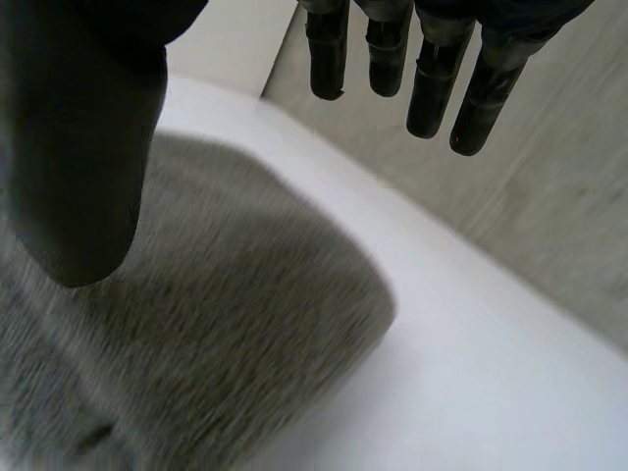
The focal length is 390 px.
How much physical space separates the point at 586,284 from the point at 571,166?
0.553 feet

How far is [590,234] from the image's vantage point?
53.5 cm

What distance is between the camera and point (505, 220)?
60.1 centimetres

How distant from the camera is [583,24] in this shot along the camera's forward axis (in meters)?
0.509

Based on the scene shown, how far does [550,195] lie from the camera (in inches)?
21.98

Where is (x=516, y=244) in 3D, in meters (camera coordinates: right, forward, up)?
(0.319, 0.595, -0.019)

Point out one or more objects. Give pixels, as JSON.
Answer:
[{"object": "towel", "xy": [216, 324]}]

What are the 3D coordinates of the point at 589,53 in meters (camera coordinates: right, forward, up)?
(0.370, 0.508, 0.237)

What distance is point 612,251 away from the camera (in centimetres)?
52.1

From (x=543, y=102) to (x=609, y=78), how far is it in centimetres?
7.7

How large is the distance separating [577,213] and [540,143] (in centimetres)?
11.2

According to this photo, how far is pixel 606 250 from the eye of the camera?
52.6 cm

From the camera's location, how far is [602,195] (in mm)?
520

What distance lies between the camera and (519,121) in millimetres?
570

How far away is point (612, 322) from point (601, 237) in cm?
11.8
